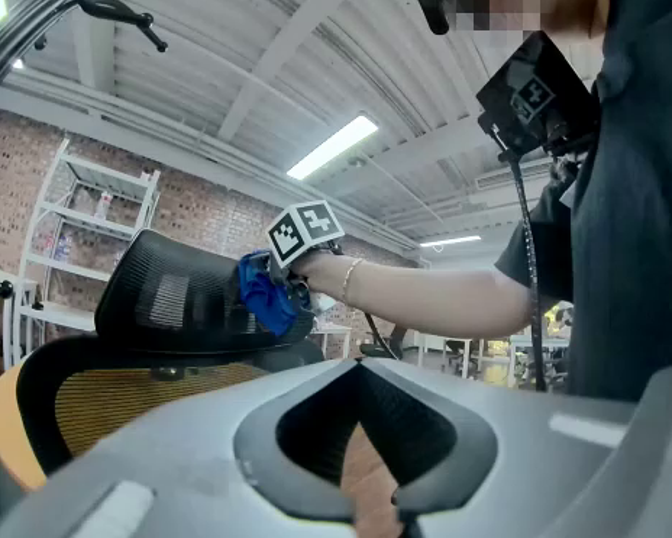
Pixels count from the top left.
Weighing point x=328, y=170 against point x=178, y=199 for camera distance, the nearer is point x=178, y=199.
Seen from the camera, point x=236, y=209 lies at a depth of 2.67 m.
Point x=216, y=213 has a depth from the camera of 2.51 m.
